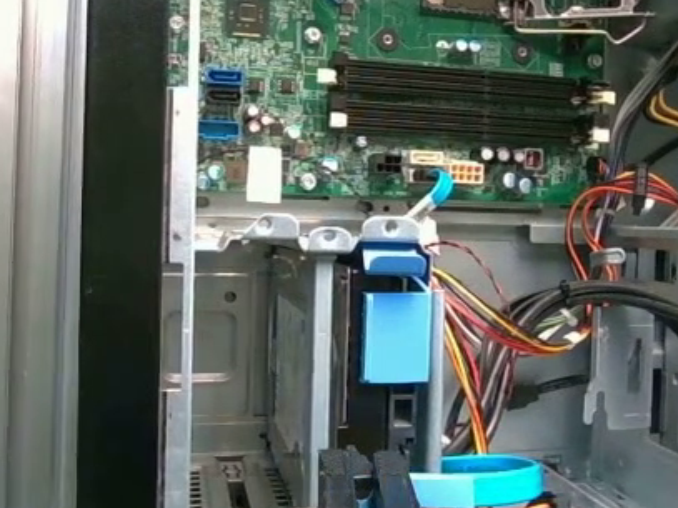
Is the surface at [30, 22] farther from the camera than the surface at [294, 425]?
Yes.

Determine whether the surface at [320, 77] is located at a distance greater than 24 inches from the camera.
No.

Give me the depth of the surface at [442, 165]. Answer in inches.
From where the picture was taken, the surface at [442, 165] is about 13.0 inches away.

How far away from the viewer does the surface at [435, 162] sit, in inches?
The surface at [435, 162] has a depth from the camera of 12.9 inches.

